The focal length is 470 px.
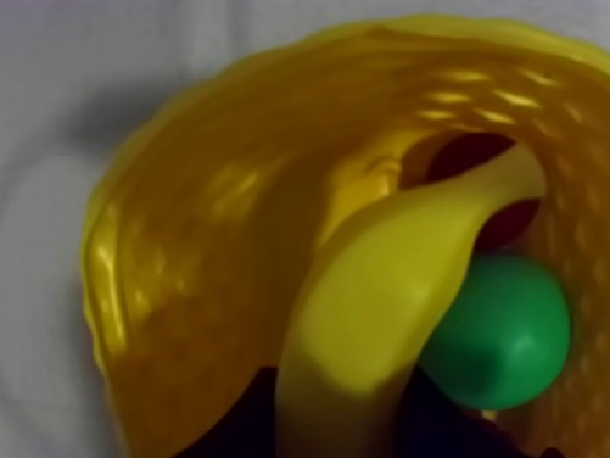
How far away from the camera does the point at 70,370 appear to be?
269 mm

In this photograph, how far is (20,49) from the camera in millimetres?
254

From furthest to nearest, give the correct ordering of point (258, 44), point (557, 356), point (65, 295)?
point (65, 295) > point (258, 44) > point (557, 356)

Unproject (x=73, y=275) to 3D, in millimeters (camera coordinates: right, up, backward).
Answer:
(-141, -28, -262)

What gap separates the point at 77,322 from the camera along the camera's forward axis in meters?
0.265

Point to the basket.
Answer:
[186,257]

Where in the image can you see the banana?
[393, 294]

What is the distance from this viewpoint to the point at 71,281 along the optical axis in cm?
26.3

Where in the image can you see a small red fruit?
(471, 157)

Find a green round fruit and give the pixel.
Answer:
(504, 333)

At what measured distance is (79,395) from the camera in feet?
0.886

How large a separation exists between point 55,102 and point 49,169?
4.1 centimetres

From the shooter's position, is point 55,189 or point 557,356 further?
point 55,189

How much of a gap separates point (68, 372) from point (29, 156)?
14.0 centimetres

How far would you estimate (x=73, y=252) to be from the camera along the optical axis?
0.259m

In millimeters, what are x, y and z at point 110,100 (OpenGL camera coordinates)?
(-112, 73, -247)

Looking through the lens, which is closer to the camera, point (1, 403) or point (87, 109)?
point (87, 109)

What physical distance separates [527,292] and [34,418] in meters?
0.324

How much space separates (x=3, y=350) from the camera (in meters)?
0.278

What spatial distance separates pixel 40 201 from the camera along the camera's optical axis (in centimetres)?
26.0
